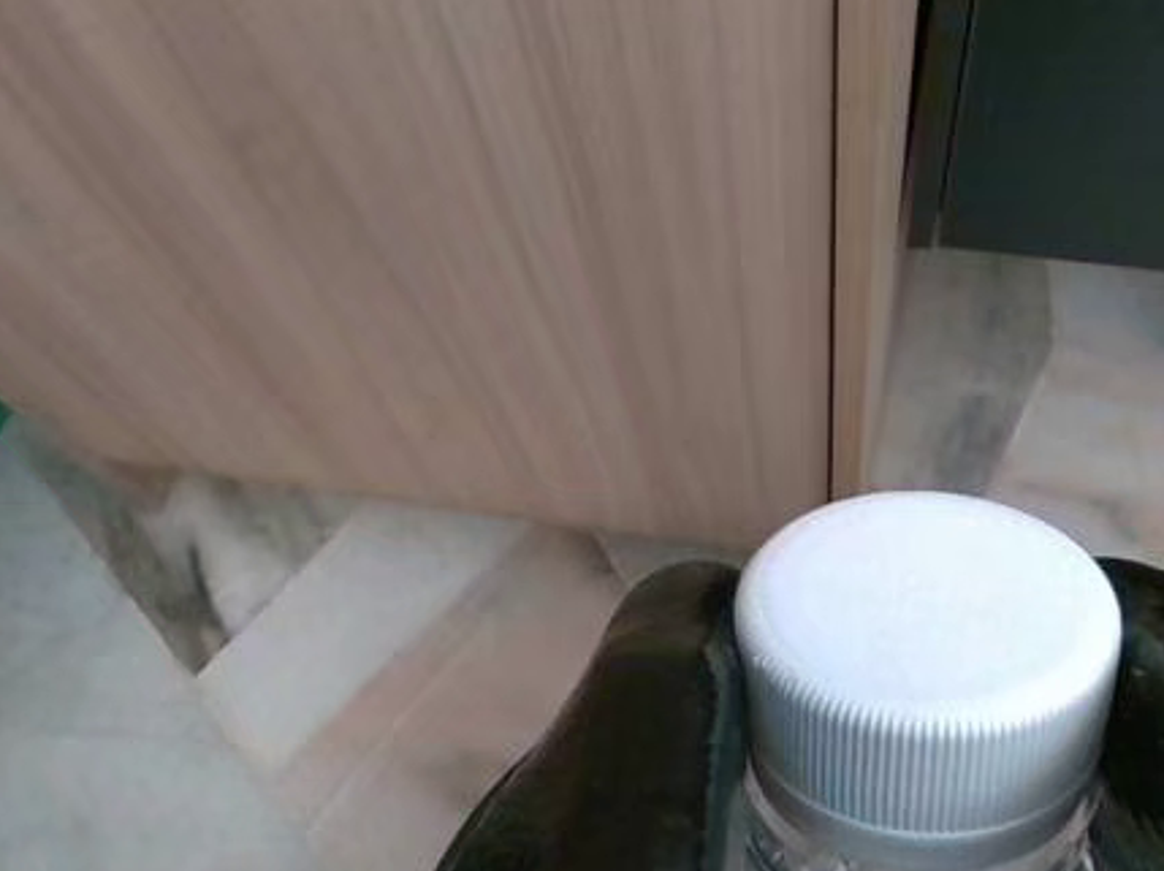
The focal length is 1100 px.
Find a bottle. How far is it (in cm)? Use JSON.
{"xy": [899, 839], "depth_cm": 7.7}
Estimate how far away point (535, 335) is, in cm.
52.6
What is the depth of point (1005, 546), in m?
0.086
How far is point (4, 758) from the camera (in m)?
0.812
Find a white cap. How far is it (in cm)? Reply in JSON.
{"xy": [932, 636], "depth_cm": 7.7}
